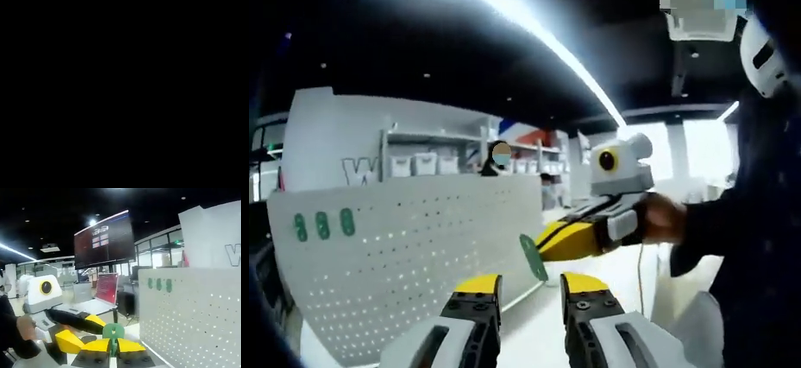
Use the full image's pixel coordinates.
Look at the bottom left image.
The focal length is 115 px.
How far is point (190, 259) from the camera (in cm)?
219.8
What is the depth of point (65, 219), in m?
2.502
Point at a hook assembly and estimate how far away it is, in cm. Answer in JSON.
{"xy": [113, 333], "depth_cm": 12.4}
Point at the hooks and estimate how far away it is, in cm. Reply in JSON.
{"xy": [159, 283], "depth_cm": 38.3}
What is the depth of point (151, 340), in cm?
44.6
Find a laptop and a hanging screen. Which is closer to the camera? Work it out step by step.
Laptop: at (107, 287), depth ≈ 91.5 cm
Hanging screen: at (102, 239), depth ≈ 77.7 cm
Comparison: 77.7 < 91.5
Answer: hanging screen
